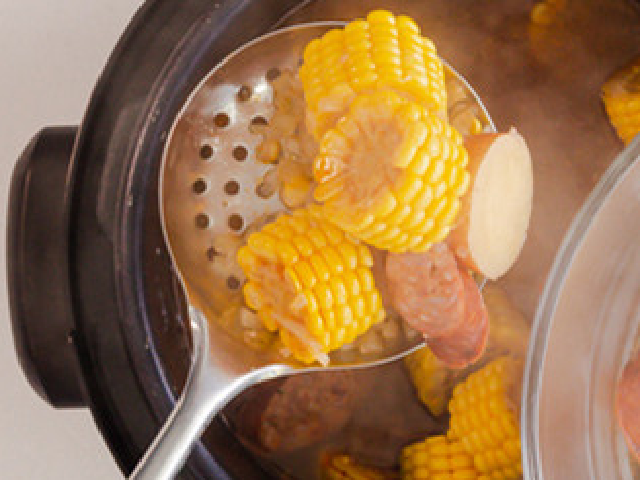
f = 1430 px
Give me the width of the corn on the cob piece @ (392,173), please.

5.0 cm

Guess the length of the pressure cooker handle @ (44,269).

9.9 cm

